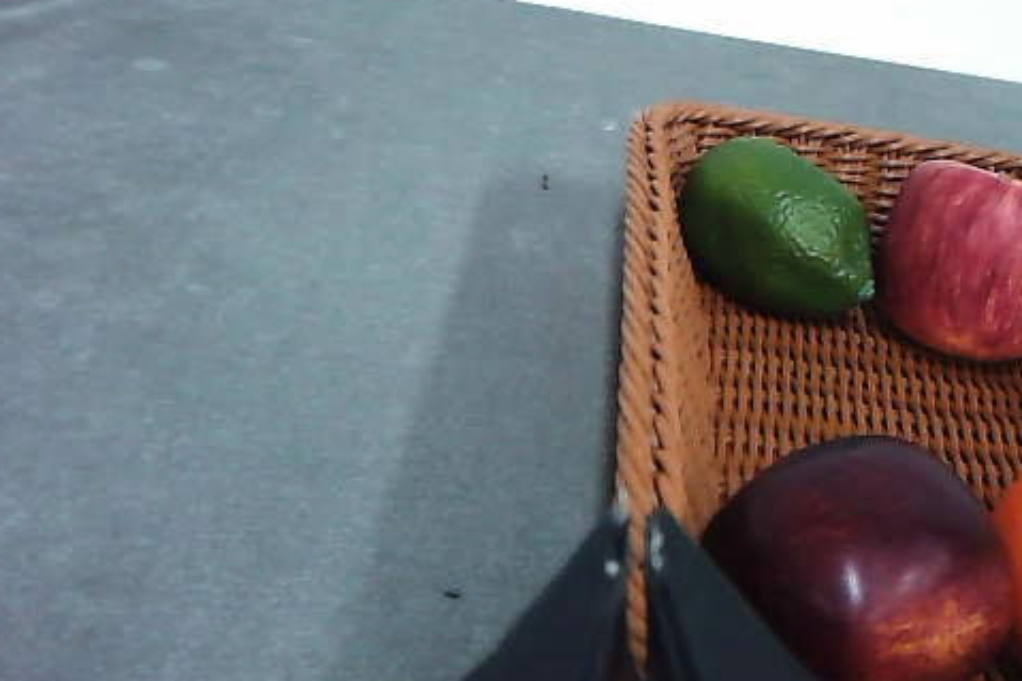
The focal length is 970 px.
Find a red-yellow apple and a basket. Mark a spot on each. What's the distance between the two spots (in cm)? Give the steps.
Red-yellow apple: at (982, 246), depth ≈ 33.2 cm
Basket: at (730, 385), depth ≈ 33.6 cm
Gap across the image ≈ 9.8 cm
Depth gap = 33.6 − 33.2 = 0.4 cm
Distance = √(gap across the image² + depth gap²) = √(9.8² + 0.4²) = 9.8 cm
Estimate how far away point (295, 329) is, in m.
0.336
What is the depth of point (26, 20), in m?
0.516
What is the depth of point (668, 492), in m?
0.207
